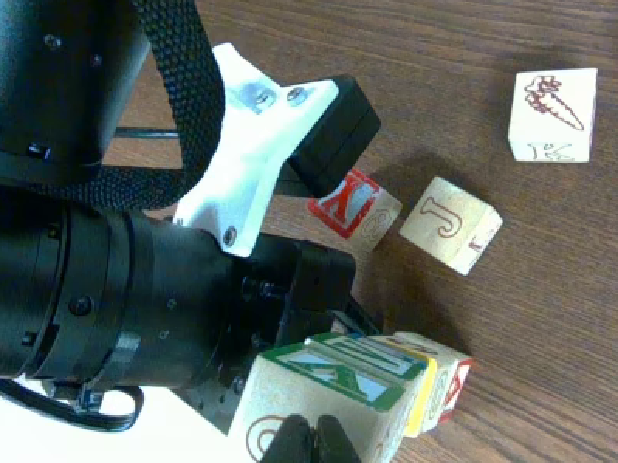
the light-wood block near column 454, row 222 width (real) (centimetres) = 3.7
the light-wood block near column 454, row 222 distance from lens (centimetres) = 21.4
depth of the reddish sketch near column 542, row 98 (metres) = 0.205
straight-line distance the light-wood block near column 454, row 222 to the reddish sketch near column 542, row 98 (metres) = 0.061
